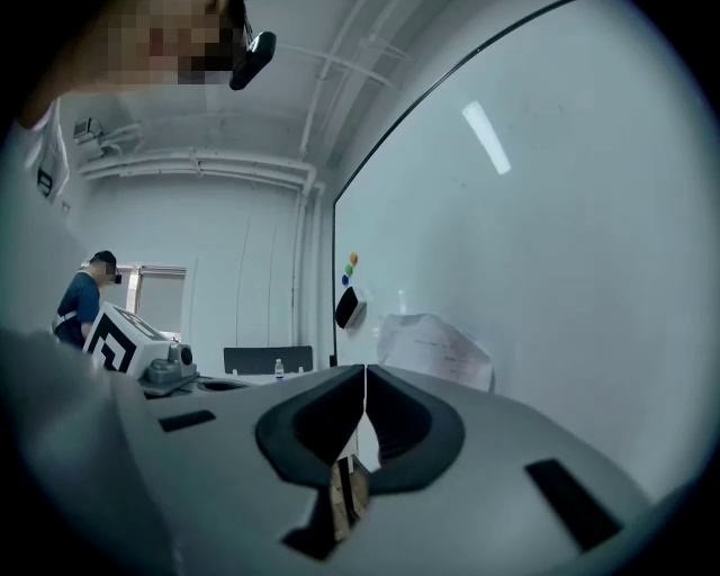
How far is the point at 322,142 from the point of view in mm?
1662

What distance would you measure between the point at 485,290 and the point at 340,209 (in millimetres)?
520

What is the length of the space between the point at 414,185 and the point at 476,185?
0.120 m

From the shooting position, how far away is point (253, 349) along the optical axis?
1.303 metres

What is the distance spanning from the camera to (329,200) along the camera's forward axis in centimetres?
198.9

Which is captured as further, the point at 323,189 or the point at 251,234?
the point at 323,189

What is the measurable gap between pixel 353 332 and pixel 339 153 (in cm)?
248.3

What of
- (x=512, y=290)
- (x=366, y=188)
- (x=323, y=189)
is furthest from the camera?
(x=323, y=189)

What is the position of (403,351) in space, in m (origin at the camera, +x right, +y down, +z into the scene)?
(0.068, 0.111, 0.270)

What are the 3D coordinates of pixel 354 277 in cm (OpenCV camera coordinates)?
(-2.0, -2.0, 43.6)

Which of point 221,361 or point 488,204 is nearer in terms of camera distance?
point 488,204

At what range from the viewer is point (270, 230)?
1.627 m

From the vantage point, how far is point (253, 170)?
1.390 meters

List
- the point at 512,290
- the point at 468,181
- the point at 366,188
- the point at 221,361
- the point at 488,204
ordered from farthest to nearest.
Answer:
the point at 221,361 → the point at 366,188 → the point at 468,181 → the point at 488,204 → the point at 512,290

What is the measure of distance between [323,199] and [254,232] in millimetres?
906

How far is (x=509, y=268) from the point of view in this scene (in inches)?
5.77

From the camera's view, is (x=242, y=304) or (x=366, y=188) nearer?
(x=366, y=188)

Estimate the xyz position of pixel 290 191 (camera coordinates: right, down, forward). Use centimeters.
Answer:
(-85.8, -111.7, 179.7)

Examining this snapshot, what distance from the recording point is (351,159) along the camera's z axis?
1636 millimetres

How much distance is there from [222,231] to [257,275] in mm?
615

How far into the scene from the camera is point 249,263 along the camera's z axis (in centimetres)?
148.1

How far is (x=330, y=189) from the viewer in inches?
80.28

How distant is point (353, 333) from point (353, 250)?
0.720 ft
